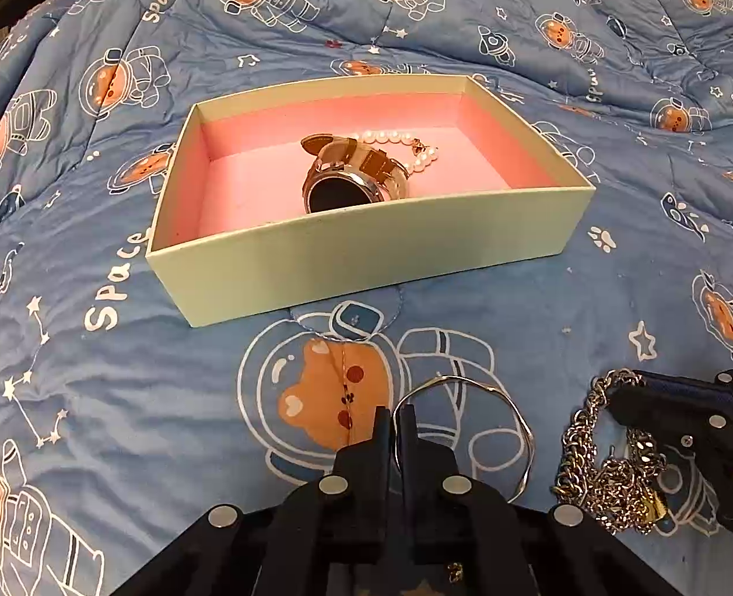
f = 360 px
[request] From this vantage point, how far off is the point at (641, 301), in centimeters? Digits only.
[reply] 15.5
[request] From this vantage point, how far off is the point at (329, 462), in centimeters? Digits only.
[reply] 11.1
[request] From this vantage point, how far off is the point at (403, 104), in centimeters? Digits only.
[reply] 23.9
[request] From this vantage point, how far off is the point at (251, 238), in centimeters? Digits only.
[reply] 12.0
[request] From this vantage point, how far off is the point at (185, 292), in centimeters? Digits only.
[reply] 13.0
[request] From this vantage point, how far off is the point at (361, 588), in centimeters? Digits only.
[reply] 8.3
